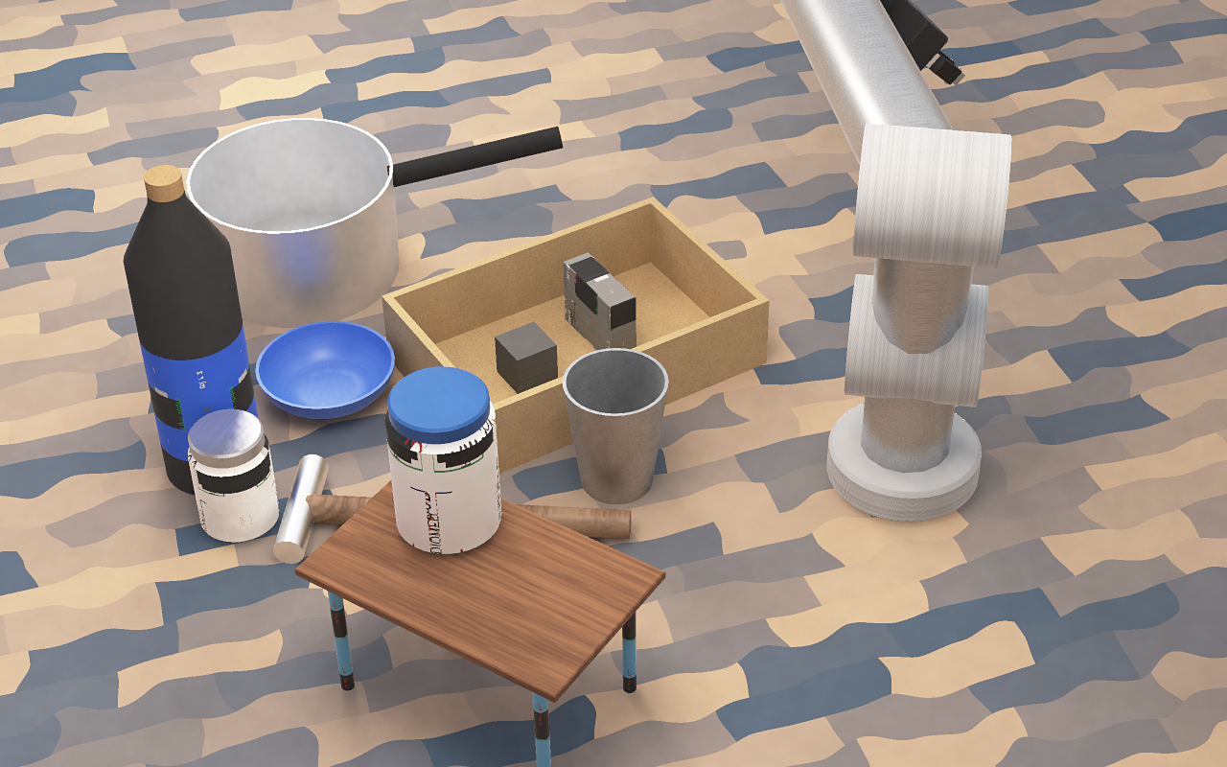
**What's the camera depth reading for the pot at (313, 193)?**
That's 2.13 m.

**Verify: the jar at (443, 460) has smaller depth from the camera than the box at (598, 305). Answer yes or no.**
Yes

**How far away does the surface at (513, 88) sit from the point where this was shot?**
Looks like 2.34 m.

**Need depth of the bowl at (325, 369) from the camera.**
1.95 m, roughly.

